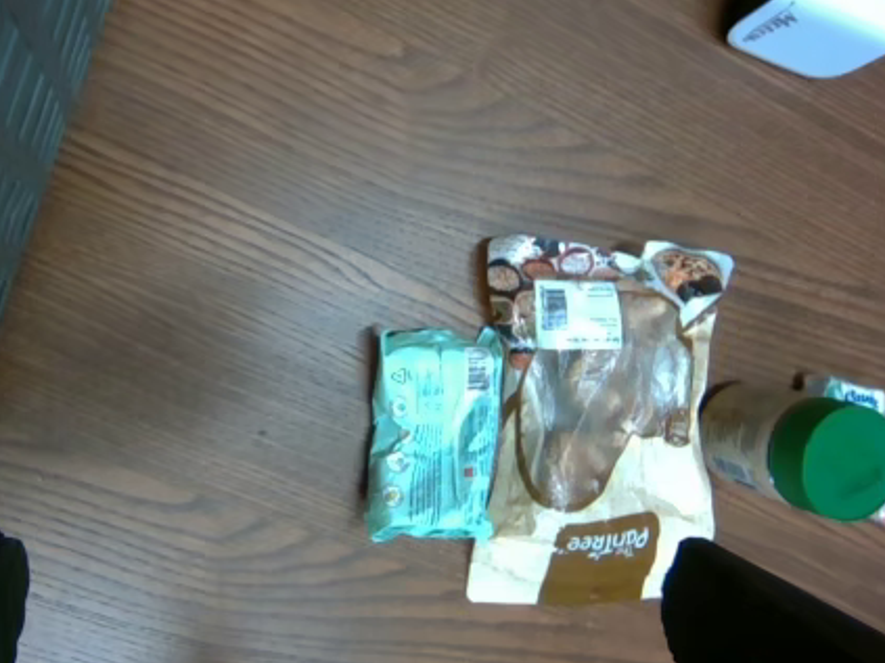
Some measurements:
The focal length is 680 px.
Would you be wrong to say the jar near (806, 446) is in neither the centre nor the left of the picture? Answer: No.
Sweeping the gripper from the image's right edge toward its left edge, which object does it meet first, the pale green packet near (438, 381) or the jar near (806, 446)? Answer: The jar.
